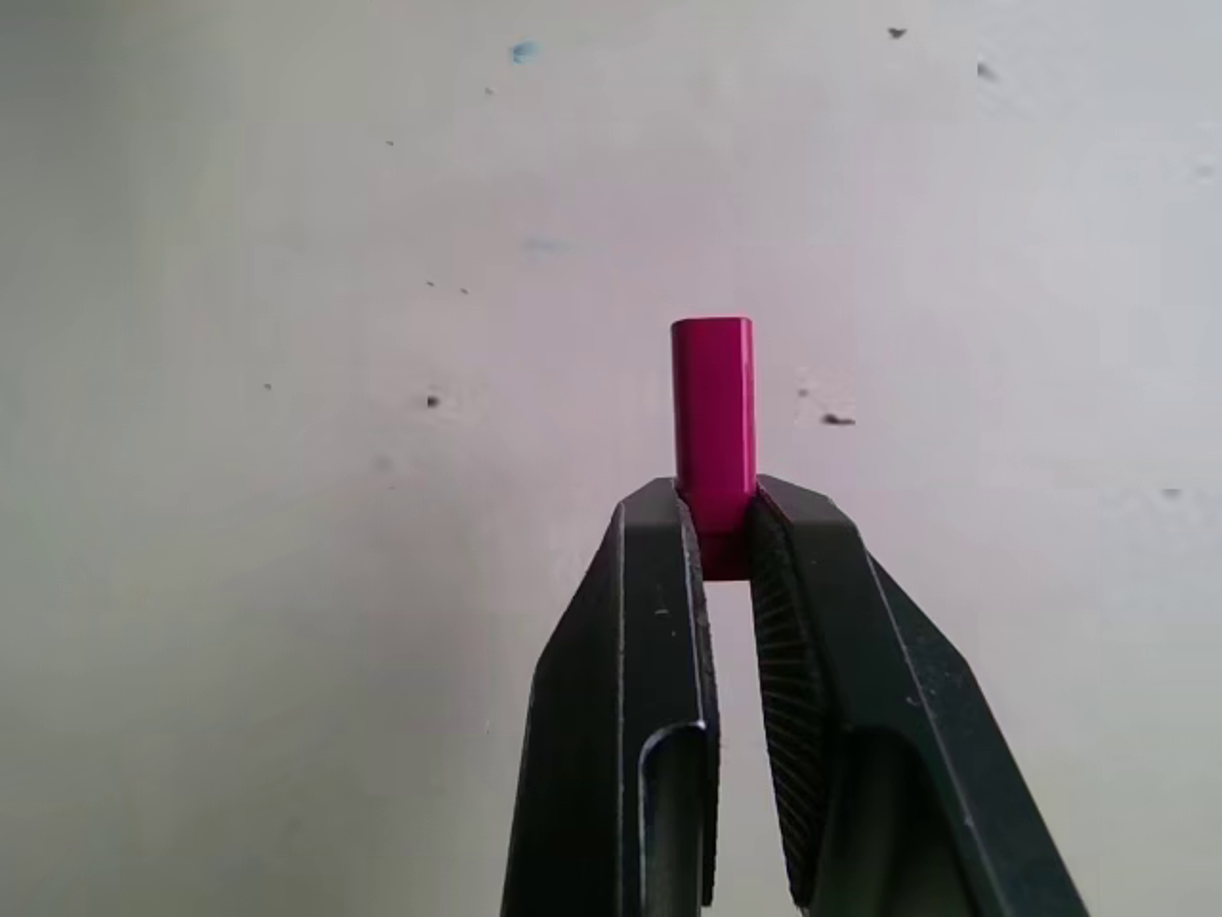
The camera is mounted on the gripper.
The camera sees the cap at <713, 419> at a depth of 9.4 centimeters.
